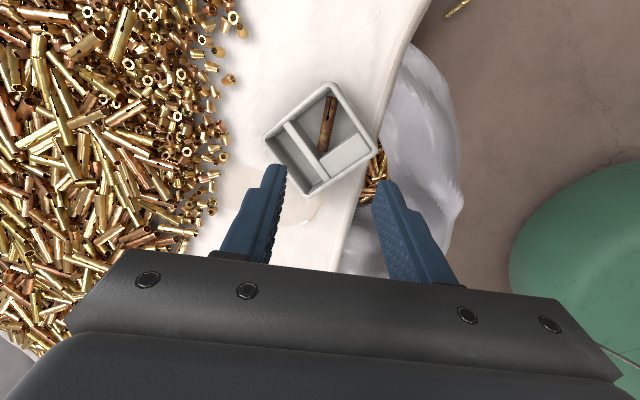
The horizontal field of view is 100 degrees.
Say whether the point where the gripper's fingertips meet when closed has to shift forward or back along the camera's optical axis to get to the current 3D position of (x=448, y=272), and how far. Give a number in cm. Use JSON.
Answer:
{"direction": "back", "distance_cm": 6.0}

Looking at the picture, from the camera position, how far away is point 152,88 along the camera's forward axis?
0.899 feet

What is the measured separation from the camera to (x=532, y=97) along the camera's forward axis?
0.59 meters

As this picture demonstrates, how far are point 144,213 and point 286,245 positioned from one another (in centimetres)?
18.5

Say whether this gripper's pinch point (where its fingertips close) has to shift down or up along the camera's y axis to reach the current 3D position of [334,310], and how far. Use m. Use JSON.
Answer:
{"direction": "down", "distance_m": 0.031}

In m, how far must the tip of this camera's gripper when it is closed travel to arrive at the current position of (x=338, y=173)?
0.10

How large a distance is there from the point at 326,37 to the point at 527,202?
692 mm

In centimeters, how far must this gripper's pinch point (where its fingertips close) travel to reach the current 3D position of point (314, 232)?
16.2

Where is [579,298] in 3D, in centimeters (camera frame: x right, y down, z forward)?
(50.1, 19.0, 51.7)

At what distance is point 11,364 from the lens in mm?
1330

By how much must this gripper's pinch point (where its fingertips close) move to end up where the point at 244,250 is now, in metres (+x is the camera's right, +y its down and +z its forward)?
(-0.030, 0.023, -0.068)

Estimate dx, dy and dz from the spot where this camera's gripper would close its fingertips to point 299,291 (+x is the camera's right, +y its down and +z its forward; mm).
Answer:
(-11, 28, -92)

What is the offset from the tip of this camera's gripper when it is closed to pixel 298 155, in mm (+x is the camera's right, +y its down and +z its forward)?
(-28, -38, 121)

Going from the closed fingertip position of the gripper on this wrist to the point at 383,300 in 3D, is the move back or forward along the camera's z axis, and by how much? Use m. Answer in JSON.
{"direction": "back", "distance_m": 0.091}

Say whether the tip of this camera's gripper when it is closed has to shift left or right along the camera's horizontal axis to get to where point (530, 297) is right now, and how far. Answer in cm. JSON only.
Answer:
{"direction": "right", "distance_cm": 4.9}

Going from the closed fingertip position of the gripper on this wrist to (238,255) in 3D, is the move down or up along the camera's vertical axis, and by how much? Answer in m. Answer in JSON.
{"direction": "down", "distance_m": 0.023}

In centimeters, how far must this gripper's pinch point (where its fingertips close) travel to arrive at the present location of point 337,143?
12.0

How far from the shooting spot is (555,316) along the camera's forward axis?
6.6 centimetres

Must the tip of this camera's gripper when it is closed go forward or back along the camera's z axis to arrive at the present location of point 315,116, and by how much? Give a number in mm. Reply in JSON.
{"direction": "forward", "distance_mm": 104}

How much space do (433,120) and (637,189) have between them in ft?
1.53
